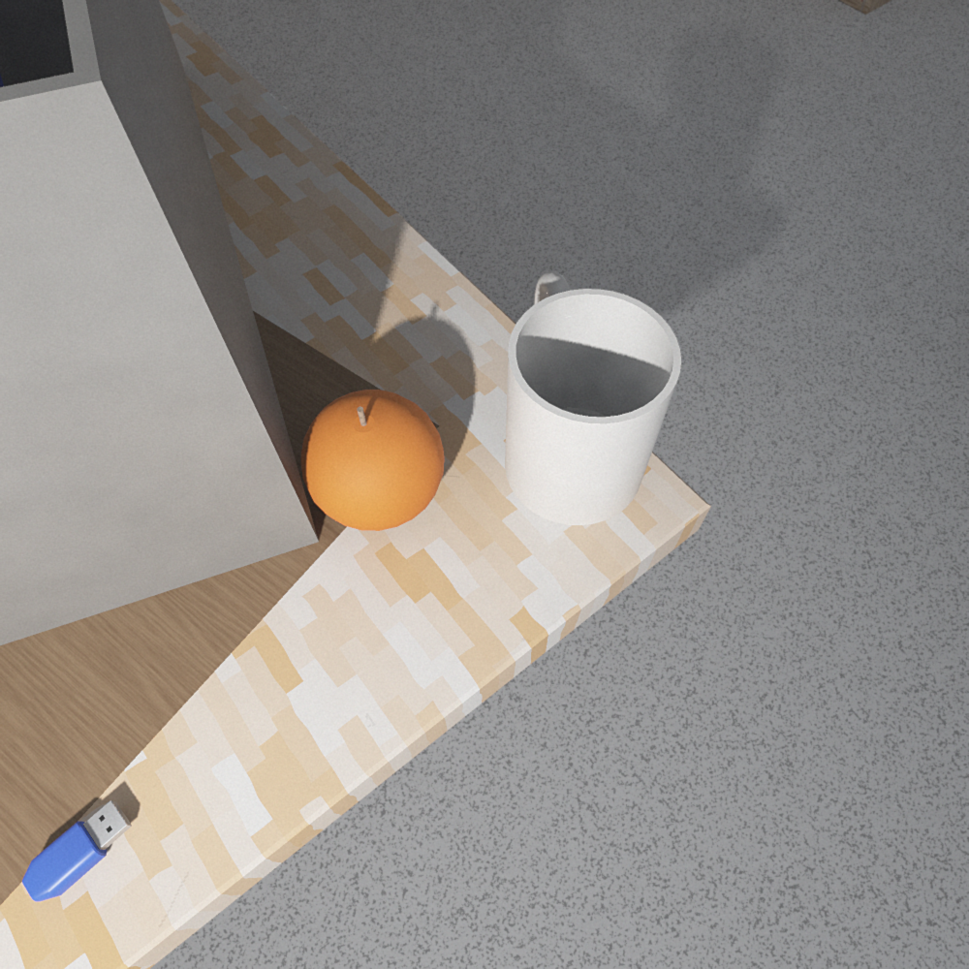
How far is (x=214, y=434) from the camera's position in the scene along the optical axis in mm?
255

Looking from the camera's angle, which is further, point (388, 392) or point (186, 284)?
point (388, 392)

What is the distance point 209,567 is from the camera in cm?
32.7

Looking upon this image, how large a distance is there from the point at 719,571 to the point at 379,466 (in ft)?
3.55

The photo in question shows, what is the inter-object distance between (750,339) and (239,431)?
1.45 meters

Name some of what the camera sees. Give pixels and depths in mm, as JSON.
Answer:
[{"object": "plug", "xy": [74, 853], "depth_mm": 270}]

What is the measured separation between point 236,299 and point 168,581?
127 millimetres

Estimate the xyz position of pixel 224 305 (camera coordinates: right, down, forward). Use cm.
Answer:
(-9.0, -6.2, 25.8)

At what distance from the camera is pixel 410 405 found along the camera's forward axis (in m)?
0.32

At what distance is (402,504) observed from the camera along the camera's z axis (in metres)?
0.31

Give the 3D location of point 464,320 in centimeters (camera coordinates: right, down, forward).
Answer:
(-1.1, -9.0, 40.9)

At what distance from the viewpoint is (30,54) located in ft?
1.60

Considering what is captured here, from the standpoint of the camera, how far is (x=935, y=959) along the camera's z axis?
995 mm

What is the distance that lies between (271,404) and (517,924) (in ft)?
3.12

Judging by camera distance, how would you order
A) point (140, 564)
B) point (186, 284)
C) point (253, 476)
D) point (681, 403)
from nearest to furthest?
point (186, 284) < point (253, 476) < point (140, 564) < point (681, 403)

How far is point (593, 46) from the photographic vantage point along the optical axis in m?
2.05

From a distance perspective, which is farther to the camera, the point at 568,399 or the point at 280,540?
the point at 568,399

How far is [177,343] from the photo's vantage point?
216 millimetres
